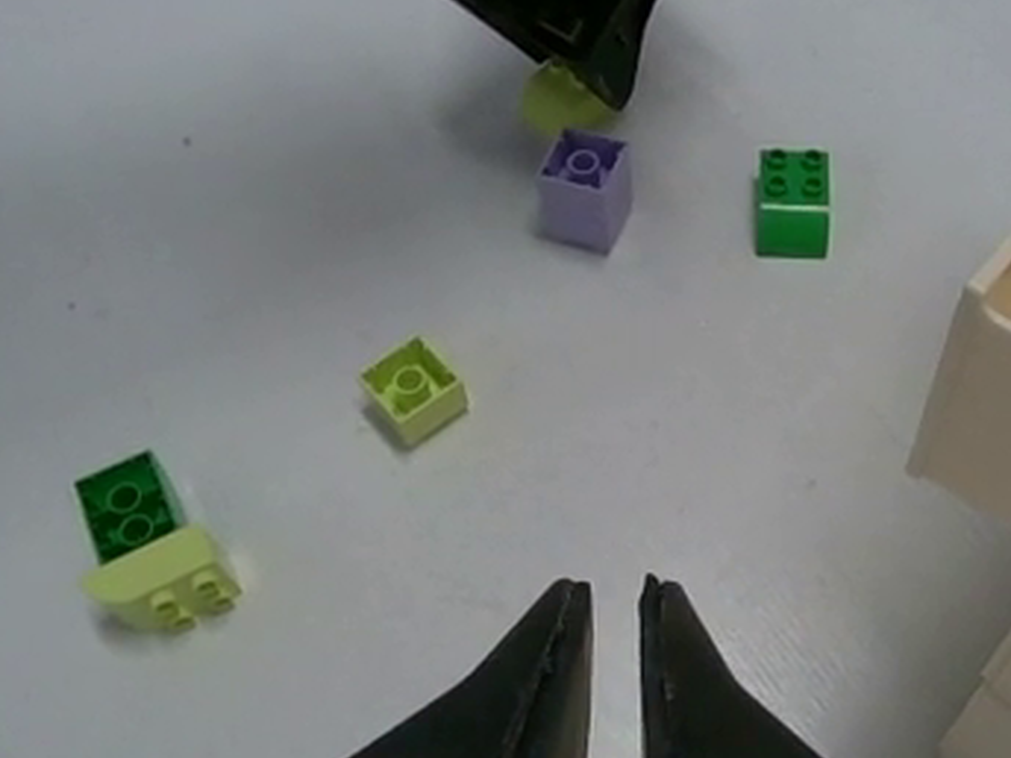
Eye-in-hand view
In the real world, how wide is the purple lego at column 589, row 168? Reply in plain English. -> 4.3 cm, roughly.
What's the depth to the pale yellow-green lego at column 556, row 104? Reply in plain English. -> I'd estimate 55.5 cm.
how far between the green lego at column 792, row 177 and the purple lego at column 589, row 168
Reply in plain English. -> The distance is about 9.3 cm.
